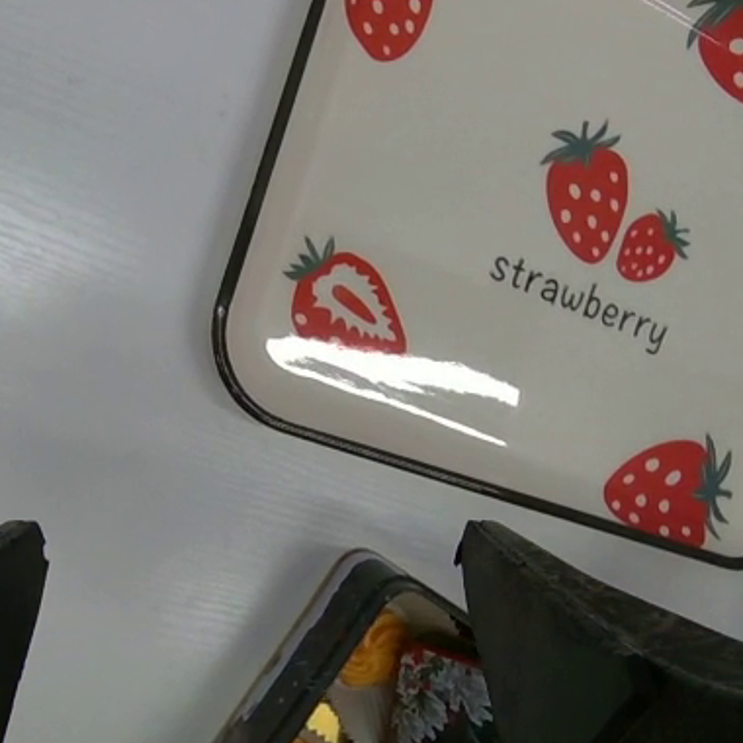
Should the hand be moved left or right to match up with the strawberry-printed tray at 564,264?
(A) right
(B) left
(A)

How far forward is the strawberry-printed tray at 564,264, measured from the fingertips along where the gripper points?
(A) 22 cm
(B) 14 cm
(C) 9 cm
(D) 35 cm
(A)

